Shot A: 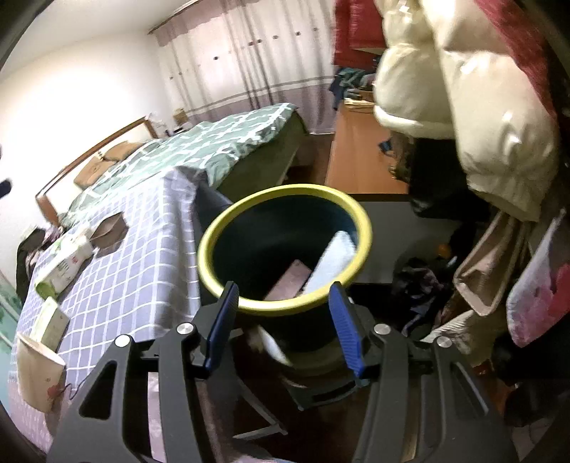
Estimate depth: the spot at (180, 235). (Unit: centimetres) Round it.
30
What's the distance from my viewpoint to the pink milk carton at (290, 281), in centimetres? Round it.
41
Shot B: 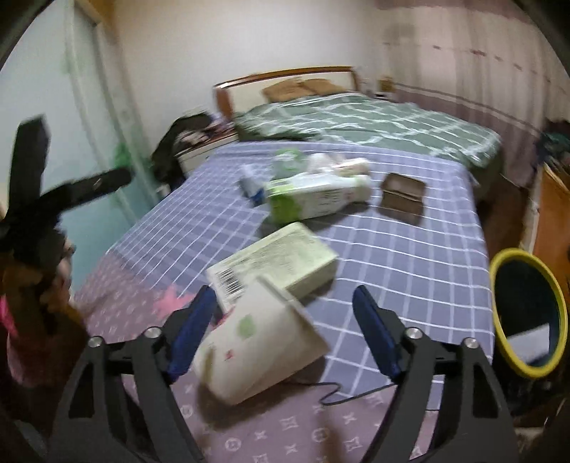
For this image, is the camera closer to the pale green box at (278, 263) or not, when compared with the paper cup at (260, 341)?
no
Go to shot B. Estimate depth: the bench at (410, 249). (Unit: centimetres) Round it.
23
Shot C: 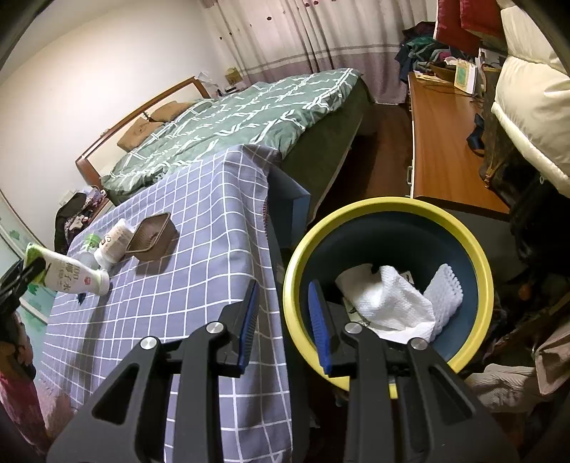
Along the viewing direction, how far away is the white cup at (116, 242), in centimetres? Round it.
27
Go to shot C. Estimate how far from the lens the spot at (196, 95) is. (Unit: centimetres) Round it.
238
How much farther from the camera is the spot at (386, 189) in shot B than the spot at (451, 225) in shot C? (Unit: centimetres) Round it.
8
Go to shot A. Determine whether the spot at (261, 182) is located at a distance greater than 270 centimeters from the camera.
no
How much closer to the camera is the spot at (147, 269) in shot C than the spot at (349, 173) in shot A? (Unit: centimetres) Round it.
37
